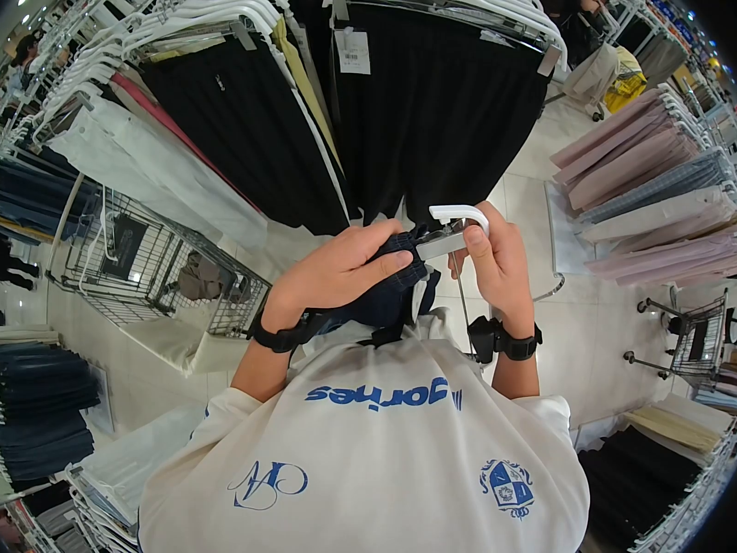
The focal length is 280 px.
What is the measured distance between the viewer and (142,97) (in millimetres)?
392

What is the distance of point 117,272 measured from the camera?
0.816 m

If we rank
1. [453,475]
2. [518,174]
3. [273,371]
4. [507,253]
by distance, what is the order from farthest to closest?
[518,174] → [273,371] → [507,253] → [453,475]

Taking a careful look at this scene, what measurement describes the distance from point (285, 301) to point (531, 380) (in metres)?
0.343

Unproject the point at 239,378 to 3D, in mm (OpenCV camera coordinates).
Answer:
(-160, 129, 315)

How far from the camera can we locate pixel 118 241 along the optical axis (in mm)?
786

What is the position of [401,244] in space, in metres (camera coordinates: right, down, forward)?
(0.032, -0.031, 0.268)

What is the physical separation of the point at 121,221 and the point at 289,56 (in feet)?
3.099

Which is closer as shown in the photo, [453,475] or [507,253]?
[453,475]

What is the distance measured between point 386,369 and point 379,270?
0.480 feet

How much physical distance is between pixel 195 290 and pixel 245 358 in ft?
2.598

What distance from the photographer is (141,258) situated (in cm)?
91.9

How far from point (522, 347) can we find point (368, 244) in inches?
8.88

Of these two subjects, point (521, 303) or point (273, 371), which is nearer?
point (521, 303)

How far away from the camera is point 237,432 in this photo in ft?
0.795

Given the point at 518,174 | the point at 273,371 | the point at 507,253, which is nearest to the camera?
the point at 507,253

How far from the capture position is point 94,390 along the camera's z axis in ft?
3.836

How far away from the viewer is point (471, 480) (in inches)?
7.25

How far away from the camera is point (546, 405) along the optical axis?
29.4 centimetres

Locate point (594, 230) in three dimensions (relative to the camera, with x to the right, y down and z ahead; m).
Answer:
(1.105, -0.217, 1.037)

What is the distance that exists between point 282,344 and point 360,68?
452 millimetres

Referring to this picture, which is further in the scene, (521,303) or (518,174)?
(518,174)

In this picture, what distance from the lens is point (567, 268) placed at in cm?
134.6
